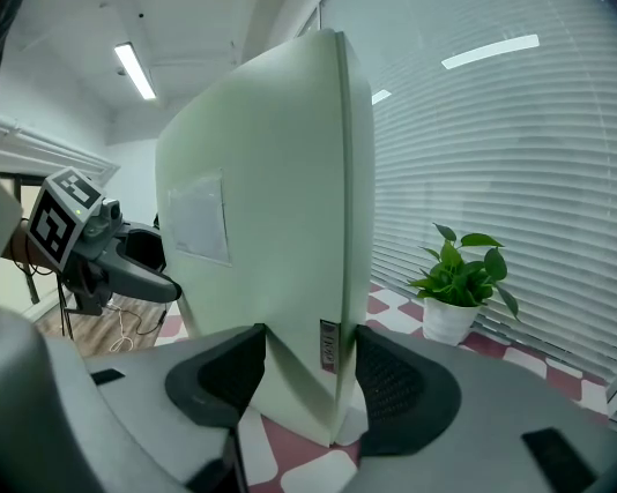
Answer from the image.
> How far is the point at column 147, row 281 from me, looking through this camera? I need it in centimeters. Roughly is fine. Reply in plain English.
The camera sees the point at column 147, row 281 at a depth of 14 cm.
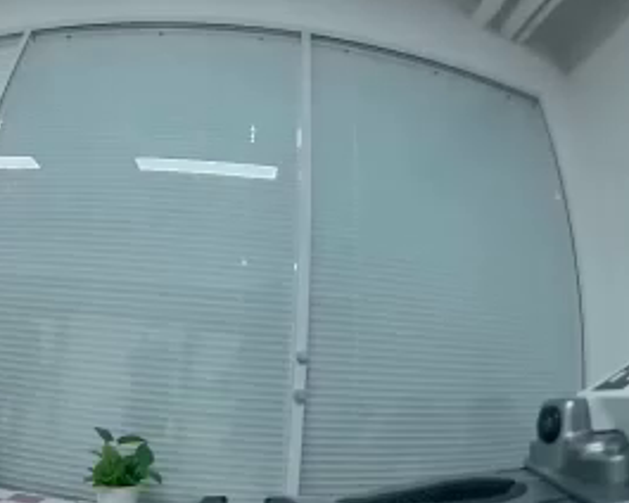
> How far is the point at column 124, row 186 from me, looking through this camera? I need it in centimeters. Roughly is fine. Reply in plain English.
The camera sees the point at column 124, row 186 at a depth of 101 cm.
